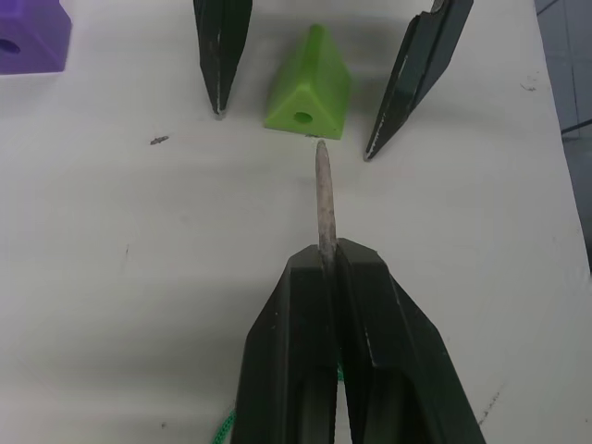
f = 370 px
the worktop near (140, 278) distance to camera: 5.0 inches
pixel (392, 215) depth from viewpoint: 5.3 inches
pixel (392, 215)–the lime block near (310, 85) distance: 2.2 inches
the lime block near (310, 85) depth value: 4.9 inches
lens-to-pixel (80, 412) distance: 4.4 inches
